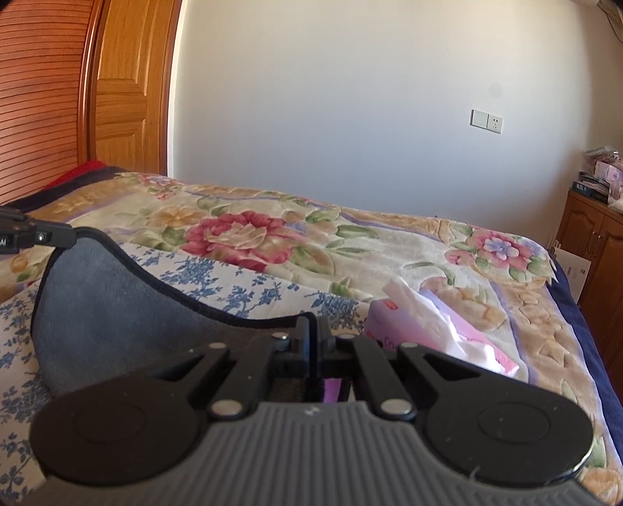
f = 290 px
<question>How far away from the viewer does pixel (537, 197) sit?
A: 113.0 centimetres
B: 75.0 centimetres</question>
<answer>A</answer>
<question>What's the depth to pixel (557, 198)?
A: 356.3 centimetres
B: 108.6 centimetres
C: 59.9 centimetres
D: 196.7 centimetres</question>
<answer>B</answer>
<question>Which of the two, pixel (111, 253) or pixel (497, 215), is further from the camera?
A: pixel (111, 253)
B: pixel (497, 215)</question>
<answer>B</answer>
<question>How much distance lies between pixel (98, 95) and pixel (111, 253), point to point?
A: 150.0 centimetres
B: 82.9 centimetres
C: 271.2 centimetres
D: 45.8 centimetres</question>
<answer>A</answer>
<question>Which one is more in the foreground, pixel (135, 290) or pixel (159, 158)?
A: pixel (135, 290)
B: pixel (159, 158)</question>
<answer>A</answer>
